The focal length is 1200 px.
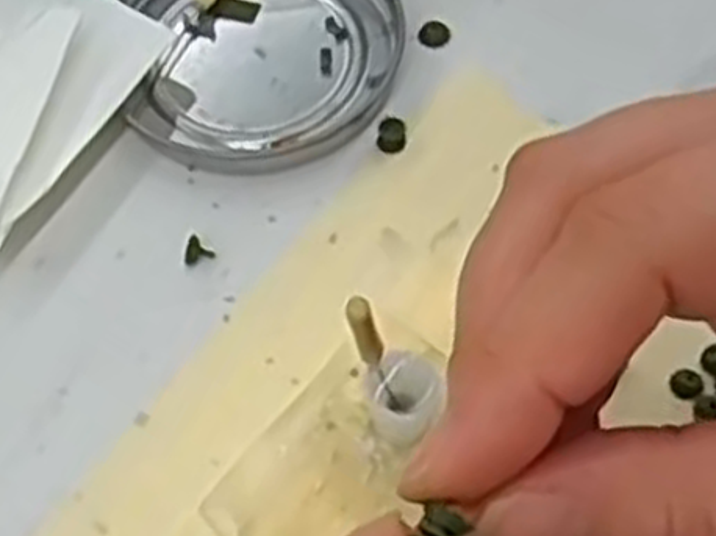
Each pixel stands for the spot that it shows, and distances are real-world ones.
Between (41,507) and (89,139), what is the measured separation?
0.300ft

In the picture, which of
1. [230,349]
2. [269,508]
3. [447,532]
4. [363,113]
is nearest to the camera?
[447,532]

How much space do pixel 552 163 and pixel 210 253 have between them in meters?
0.14

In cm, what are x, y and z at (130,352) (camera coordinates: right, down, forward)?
(-5.4, 2.0, 28.1)

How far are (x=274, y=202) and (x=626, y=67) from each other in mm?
100

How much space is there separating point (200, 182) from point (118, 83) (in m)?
0.03

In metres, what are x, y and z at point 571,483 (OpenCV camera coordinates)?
(0.028, 0.028, 0.156)

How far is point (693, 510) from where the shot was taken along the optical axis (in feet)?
0.52

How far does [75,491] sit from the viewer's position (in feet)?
0.87

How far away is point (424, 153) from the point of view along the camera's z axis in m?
0.31

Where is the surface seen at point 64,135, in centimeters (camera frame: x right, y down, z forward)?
(-7.2, -3.3, 29.4)

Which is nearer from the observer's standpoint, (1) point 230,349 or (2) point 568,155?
(2) point 568,155

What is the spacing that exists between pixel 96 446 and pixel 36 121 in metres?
0.08

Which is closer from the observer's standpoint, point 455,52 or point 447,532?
point 447,532

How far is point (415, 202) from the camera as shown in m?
0.30

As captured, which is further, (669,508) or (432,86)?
(432,86)

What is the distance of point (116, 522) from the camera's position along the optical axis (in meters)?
0.26

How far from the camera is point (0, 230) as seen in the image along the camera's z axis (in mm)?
281

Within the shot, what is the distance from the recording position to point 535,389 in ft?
0.50

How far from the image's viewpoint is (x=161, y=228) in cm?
29.7

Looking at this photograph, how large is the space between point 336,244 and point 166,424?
2.38 inches

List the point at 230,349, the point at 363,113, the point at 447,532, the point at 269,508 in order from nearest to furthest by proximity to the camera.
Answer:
the point at 447,532
the point at 269,508
the point at 230,349
the point at 363,113

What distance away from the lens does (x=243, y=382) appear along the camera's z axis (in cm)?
27.7
